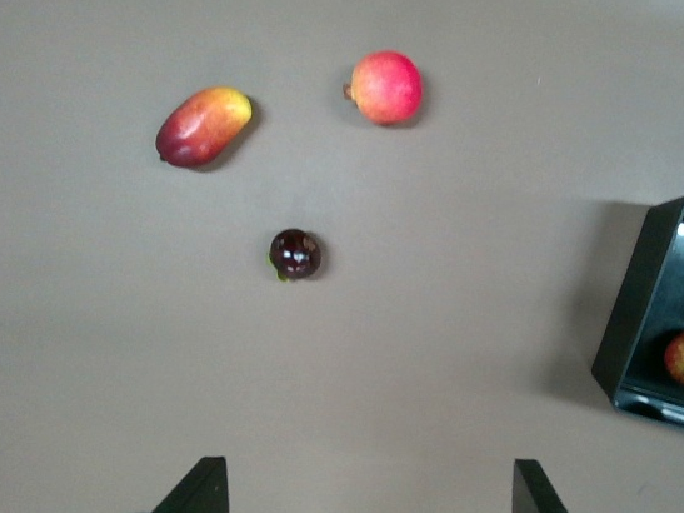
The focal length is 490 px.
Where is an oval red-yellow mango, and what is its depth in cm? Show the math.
Position in the image: (198, 132)
Edges: (166, 162), (238, 90)
Size in the image = sqrt((238 - 166)**2 + (162 - 90)**2) = 102 px
Physical size ~ 11.9 cm
Distance from the camera = focal length * physical size / size in the image = 490 * 11.9 / 102 = 57.2 cm
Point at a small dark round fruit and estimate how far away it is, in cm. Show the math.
Position in the image: (294, 254)
Edges: (283, 231), (306, 277)
Size in the image = sqrt((306 - 283)**2 + (277 - 231)**2) = 51 px
Physical size ~ 5.9 cm
Distance from the camera = focal length * physical size / size in the image = 490 * 5.9 / 51 = 56.7 cm
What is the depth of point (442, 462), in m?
0.635
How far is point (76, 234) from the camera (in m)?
0.623
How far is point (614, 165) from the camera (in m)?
0.571
